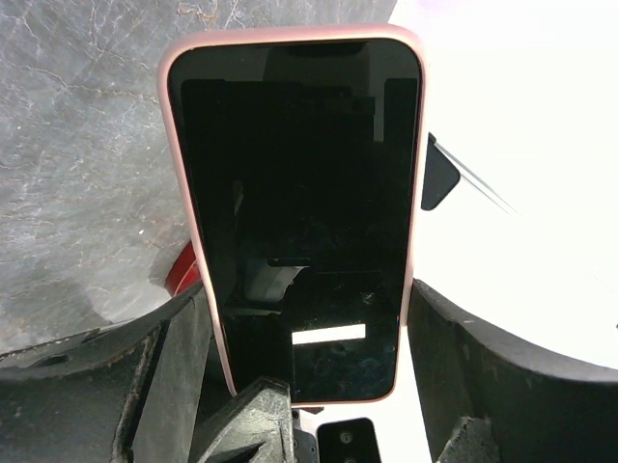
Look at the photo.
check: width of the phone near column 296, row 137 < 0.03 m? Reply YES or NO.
NO
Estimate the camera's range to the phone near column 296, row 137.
0.108 m
